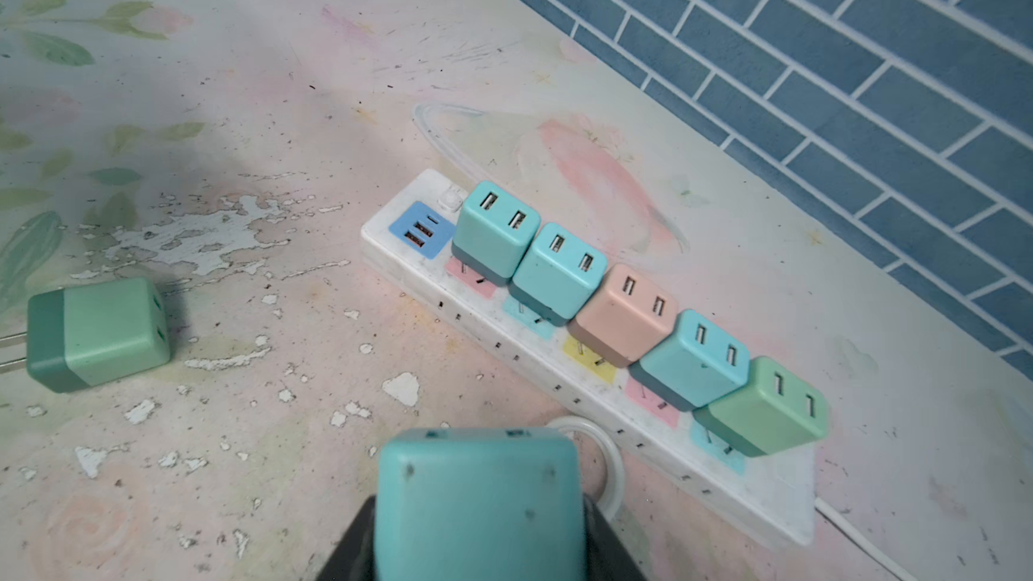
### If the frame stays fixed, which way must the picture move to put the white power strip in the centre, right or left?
left

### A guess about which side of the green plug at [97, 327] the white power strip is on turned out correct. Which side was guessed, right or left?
right

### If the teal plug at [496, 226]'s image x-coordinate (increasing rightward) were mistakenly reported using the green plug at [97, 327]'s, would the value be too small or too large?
too small

